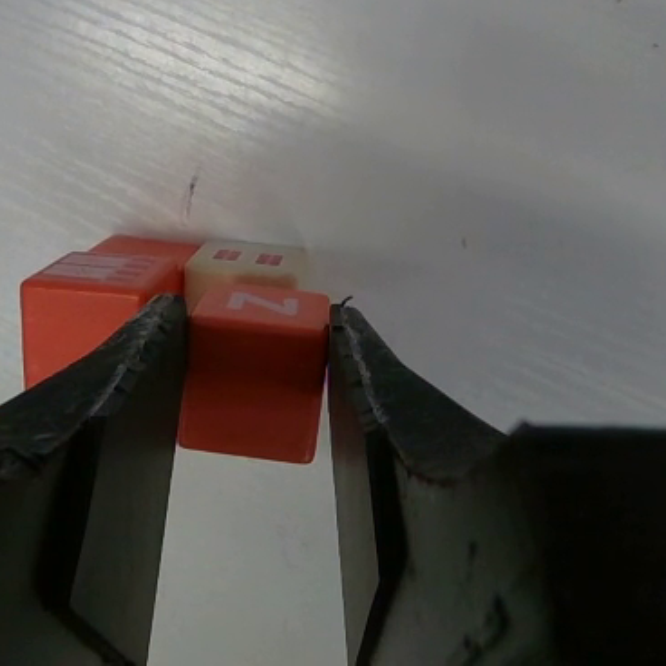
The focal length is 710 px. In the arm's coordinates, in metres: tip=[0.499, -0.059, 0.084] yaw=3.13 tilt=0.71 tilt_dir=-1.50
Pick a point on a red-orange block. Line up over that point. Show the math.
Red-orange block: pixel (257, 339)
Spot straight below the gripper: (255, 317)
Error right in the picture: about 0.001 m
Error up in the picture: about -0.003 m
Picture right, in the arm's axes = (cos(yaw), sin(yaw)) = (cos(3.13), sin(3.13)) = (-1.000, 0.012)
Picture up, in the arm's axes = (-sin(yaw), cos(yaw)) = (-0.012, -1.000)
Move = error right * picture right + error up * picture up = 0.001 * (-1.000, 0.012) + (-0.003) * (-0.012, -1.000) = (-0.001, 0.003) m
Target = tip + move = (0.499, -0.059) + (-0.001, 0.003) = (0.498, -0.056) m
Distance to move = sqrt((-0.001)^2 + 0.003^2) = 0.003 m
Lined up to begin with (within 0.02 m)? 0.003 < 0.02, so yes
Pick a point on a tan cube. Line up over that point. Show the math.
Tan cube: pixel (225, 263)
Spot straight below the gripper: (255, 317)
Error right in the picture: about -0.012 m
Error up in the picture: about 0.003 m
Picture right, in the arm's axes = (cos(yaw), sin(yaw)) = (cos(3.13), sin(3.13)) = (-1.000, 0.012)
Picture up, in the arm's axes = (-sin(yaw), cos(yaw)) = (-0.012, -1.000)
Move = error right * picture right + error up * picture up = -0.012 * (-1.000, 0.012) + 0.003 * (-0.012, -1.000) = (0.012, -0.003) m
Target = tip + move = (0.499, -0.059) + (0.012, -0.003) = (0.511, -0.062) m
Distance to move = sqrt(0.012^2 + (-0.003)^2) = 0.012 m
Lined up to begin with (within 0.02 m)? 0.012 < 0.02, so yes
